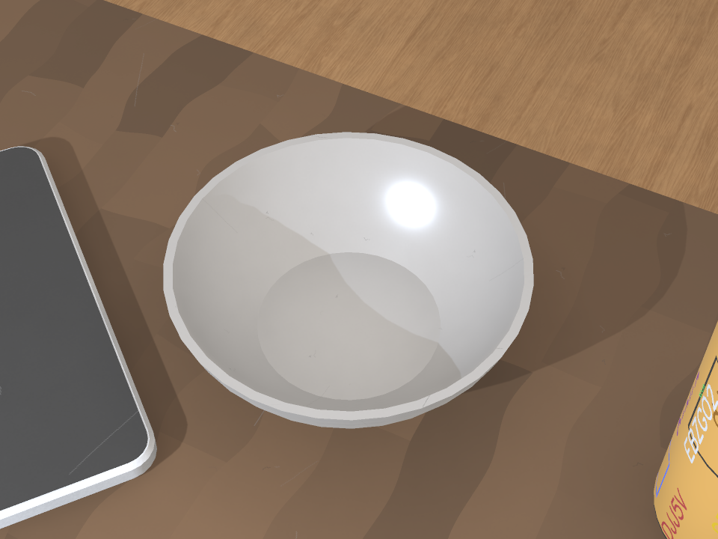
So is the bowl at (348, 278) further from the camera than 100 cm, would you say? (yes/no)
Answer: no
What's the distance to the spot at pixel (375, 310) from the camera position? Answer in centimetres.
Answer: Close to 41.3 cm.
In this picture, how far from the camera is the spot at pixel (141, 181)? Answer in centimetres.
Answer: Depth: 45.7 cm.
